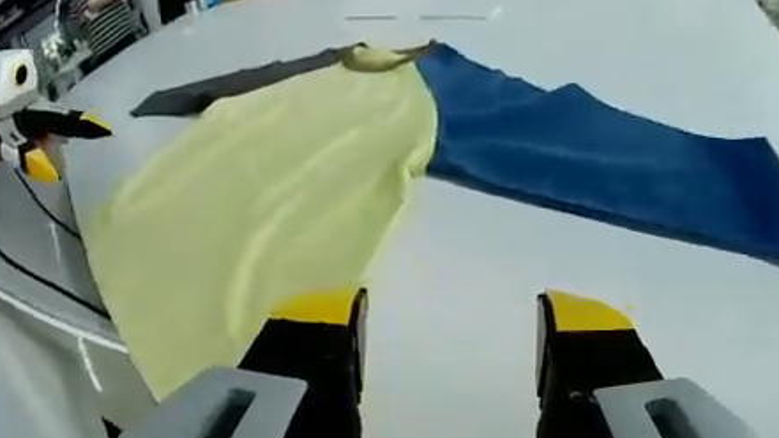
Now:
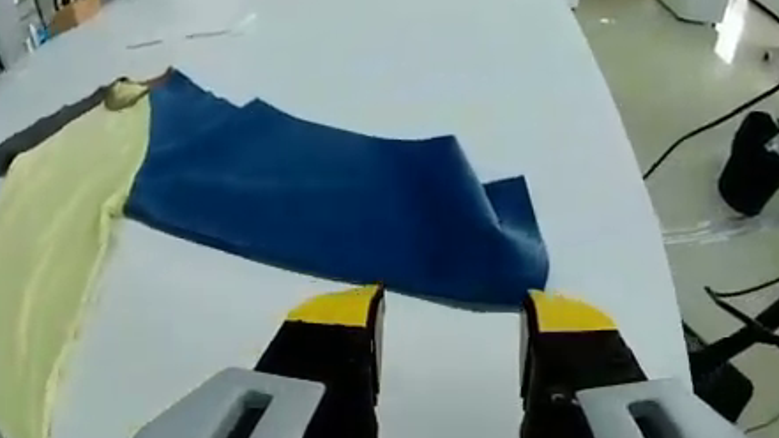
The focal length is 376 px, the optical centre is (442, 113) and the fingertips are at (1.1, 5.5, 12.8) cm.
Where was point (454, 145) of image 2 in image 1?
[768, 146]
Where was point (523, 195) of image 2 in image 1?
out of view
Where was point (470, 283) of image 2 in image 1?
out of view
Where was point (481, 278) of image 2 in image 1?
out of view
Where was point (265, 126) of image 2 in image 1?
[580, 108]
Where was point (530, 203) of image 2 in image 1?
out of view
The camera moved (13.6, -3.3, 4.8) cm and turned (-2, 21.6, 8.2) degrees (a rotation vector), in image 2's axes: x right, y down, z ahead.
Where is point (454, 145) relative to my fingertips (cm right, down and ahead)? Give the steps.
In image 1: (768, 146)
Lens distortion: too large to triangulate
Depth by eye ≈ 21.5 cm
Right of the camera = (x − centre x) × depth ÷ focal length = (454 − 442) × 21.5 ÷ 376 = 0.7 cm
Down from the camera = (y − centre y) × depth ÷ focal length = (145 − 113) × 21.5 ÷ 376 = 1.8 cm
From the fingertips = (right, down, depth) − fingertips = (0.7, 1.8, 21.5) − (1.1, 5.5, 12.8) = (-0.4, -3.7, 8.7) cm
Between the fingers? no
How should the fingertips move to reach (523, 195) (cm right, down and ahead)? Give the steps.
In image 1: out of view, so can't triangulate
Depth by eye ≈ 20.2 cm
Right of the camera ≈ 4.5 cm
Down from the camera ≈ 4.5 cm
From the fingertips = (right, down, depth) − fingertips = (4.5, 4.5, 20.2) − (1.1, 5.5, 12.8) = (3.4, -1.0, 7.4) cm
Between the fingers? no
